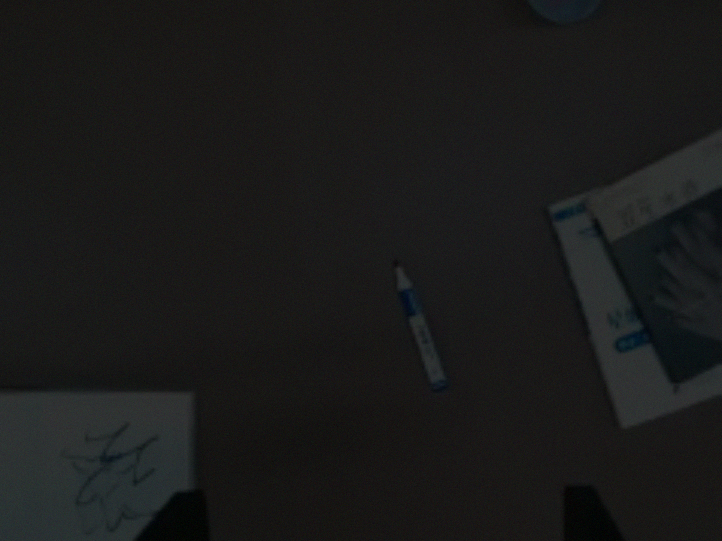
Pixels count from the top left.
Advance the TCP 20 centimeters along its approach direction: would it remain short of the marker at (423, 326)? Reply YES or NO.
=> YES
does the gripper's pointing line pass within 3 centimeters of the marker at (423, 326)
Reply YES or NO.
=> NO
